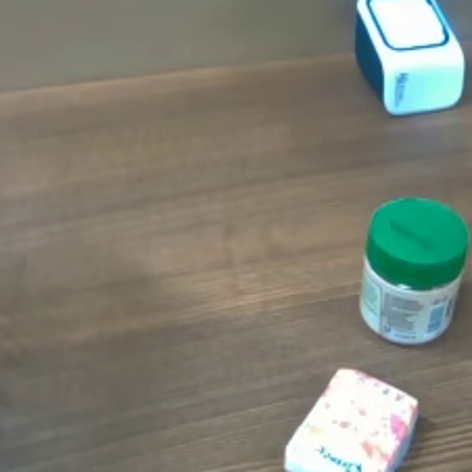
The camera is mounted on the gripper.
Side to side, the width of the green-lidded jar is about 0.063 metres.
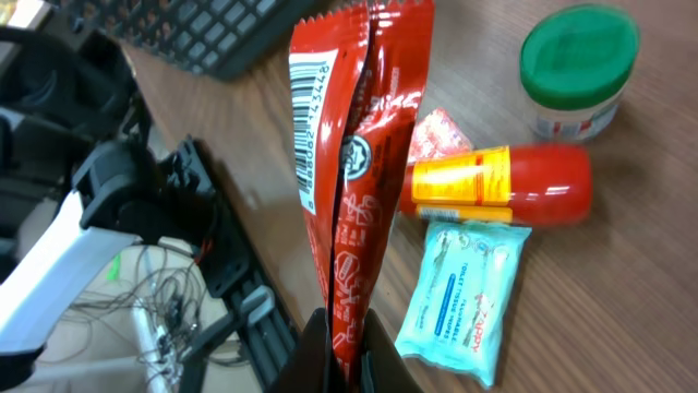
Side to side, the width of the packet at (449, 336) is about 0.068 metres.
